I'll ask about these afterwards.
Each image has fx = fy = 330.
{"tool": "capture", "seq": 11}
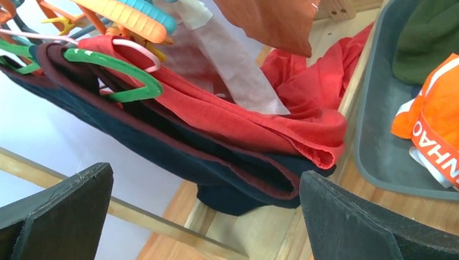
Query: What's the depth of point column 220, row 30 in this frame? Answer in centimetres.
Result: about 32.0 cm
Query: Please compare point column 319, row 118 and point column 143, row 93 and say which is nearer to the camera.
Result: point column 143, row 93
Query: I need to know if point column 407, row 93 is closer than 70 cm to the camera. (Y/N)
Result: Y
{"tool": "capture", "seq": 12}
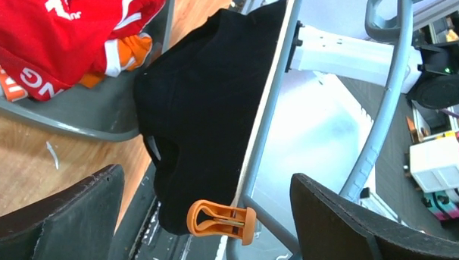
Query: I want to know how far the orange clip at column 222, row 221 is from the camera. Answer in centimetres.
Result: about 18.2 cm
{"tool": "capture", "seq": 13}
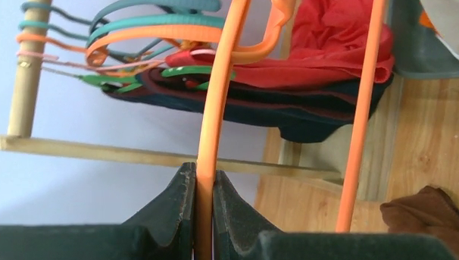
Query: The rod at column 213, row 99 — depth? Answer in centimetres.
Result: about 12.3 cm
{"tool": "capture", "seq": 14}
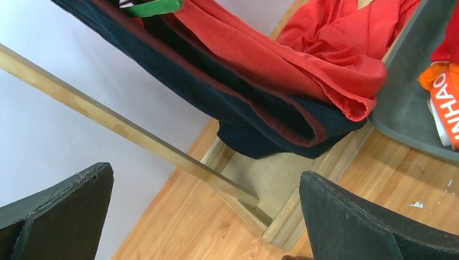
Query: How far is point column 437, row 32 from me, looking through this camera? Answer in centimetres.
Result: about 47.4 cm
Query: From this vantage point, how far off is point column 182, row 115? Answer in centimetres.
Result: about 74.4 cm
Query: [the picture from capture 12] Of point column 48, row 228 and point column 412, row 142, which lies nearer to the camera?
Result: point column 48, row 228
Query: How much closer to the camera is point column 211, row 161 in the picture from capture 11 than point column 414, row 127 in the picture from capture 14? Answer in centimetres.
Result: 8.8 cm
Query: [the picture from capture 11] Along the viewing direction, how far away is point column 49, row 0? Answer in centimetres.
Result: about 49.9 cm
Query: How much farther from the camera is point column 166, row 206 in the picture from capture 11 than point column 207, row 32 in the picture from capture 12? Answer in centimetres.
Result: 39.2 cm
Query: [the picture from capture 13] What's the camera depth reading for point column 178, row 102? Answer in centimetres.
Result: about 42.6 cm
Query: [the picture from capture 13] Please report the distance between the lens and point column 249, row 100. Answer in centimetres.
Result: about 43.2 cm
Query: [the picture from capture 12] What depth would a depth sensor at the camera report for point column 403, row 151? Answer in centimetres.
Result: about 387.4 cm
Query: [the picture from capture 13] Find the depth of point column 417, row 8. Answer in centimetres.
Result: about 54.8 cm
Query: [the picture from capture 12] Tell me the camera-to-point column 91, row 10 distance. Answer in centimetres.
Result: about 34.8 cm
